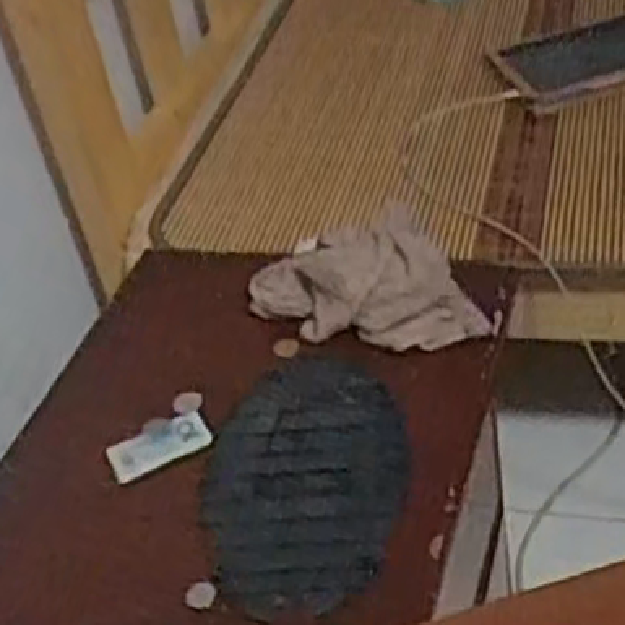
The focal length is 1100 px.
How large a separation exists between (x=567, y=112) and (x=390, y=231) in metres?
0.419

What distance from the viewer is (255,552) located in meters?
0.678

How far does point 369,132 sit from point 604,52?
30.9 cm

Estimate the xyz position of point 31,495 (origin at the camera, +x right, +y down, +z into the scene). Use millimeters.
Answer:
(-187, 123, 753)

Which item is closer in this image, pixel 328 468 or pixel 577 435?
pixel 328 468

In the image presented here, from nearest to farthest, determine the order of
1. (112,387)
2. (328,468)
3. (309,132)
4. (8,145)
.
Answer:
(328,468), (112,387), (8,145), (309,132)

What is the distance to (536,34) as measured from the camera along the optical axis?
3.974 ft

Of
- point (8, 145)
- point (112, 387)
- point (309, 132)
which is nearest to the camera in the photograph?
point (112, 387)

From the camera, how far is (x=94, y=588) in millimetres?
673

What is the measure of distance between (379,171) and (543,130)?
0.188 meters

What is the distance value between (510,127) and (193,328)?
465mm

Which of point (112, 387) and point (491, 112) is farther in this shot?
point (491, 112)

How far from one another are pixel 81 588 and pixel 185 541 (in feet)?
0.220

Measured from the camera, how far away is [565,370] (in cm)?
110.9

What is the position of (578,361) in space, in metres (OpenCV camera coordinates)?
(0.264, 0.048, 1.087)

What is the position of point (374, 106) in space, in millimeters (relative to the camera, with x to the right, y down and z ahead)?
(67, -223, 1191)

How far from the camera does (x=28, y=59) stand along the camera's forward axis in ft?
3.402

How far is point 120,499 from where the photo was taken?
28.95 inches

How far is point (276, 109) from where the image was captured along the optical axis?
1.182m

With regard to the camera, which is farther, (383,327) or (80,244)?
(80,244)

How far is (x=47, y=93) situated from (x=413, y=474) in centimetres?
57.2

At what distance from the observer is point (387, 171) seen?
1.190 metres

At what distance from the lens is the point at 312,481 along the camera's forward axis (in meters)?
0.706
